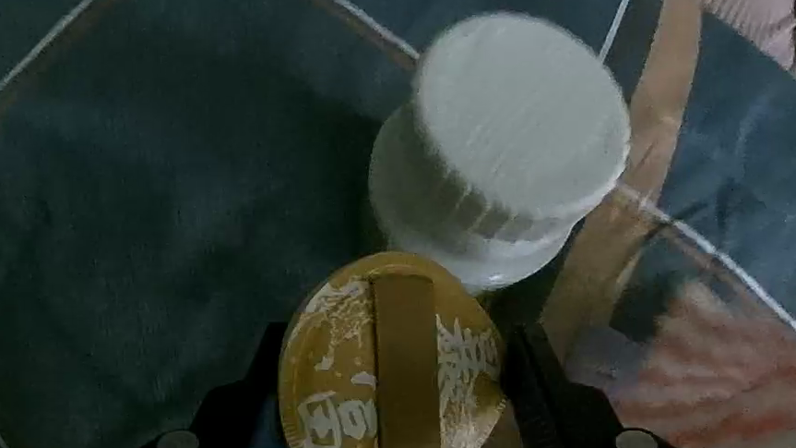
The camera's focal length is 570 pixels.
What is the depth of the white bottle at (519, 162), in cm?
11.4
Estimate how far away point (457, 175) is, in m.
0.107
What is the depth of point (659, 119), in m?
0.228
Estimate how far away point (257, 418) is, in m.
0.086
